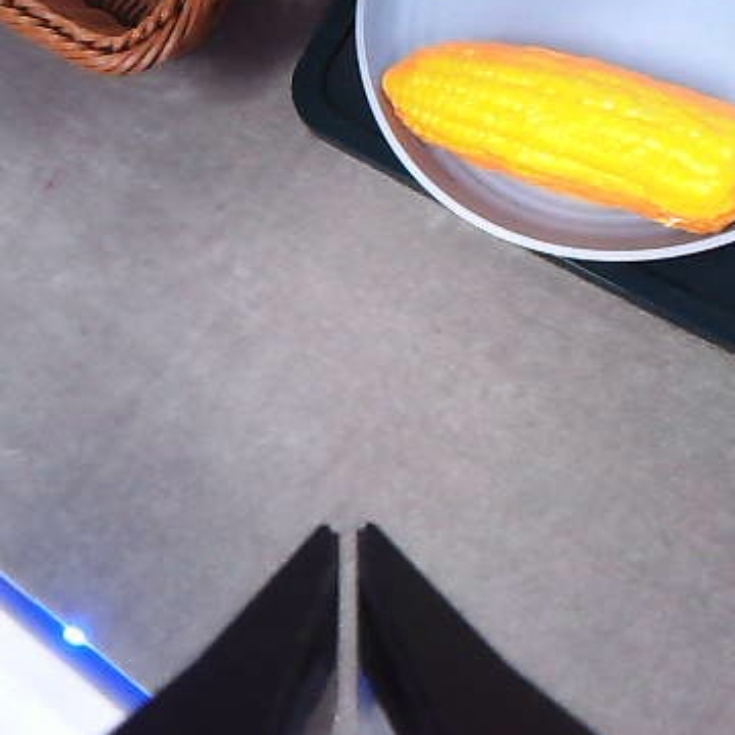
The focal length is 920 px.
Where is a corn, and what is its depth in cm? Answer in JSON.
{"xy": [572, 135], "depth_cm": 30.6}
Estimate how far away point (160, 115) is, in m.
0.40
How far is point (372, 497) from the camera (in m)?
0.34
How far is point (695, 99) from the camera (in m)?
0.30
